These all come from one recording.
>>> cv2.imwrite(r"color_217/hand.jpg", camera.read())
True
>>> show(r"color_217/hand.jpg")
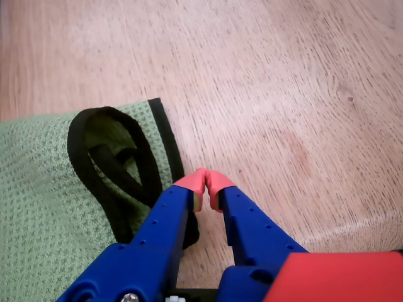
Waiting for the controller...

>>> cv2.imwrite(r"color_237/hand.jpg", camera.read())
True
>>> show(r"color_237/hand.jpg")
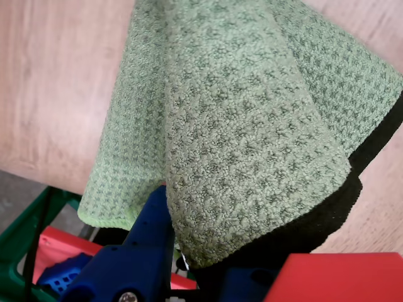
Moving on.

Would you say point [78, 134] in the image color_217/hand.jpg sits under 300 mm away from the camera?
Yes.
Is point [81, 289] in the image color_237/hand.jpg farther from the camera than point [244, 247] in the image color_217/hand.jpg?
No.
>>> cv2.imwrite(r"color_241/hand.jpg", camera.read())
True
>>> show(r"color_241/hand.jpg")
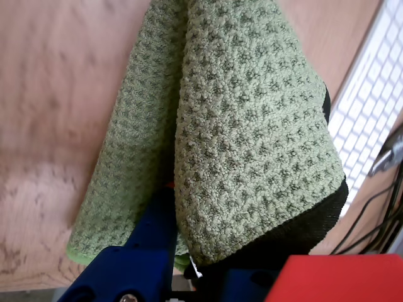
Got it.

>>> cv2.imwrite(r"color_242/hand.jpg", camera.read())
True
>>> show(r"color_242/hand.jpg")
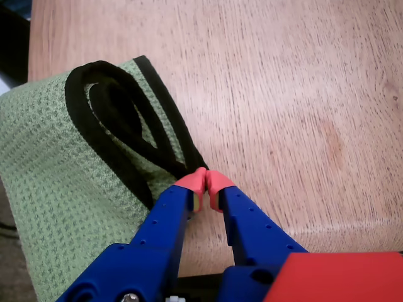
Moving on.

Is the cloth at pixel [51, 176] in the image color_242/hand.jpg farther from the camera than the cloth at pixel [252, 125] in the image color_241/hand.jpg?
Yes.
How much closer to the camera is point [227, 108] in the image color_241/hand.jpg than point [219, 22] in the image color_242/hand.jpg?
160 mm.
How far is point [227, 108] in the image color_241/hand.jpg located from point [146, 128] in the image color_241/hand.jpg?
About 41 mm.
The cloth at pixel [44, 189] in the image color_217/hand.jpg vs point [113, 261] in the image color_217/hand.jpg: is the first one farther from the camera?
Yes.
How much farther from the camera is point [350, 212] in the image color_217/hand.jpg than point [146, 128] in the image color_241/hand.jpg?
97 mm.
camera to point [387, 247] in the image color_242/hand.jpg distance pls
About 218 mm.
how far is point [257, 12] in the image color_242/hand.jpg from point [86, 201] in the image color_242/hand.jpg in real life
About 160 mm.
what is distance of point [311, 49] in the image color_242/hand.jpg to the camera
About 257 mm.
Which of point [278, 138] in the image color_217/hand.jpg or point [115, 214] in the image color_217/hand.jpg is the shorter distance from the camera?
Point [115, 214] in the image color_217/hand.jpg.
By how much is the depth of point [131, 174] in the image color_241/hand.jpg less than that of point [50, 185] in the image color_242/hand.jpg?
60 mm.
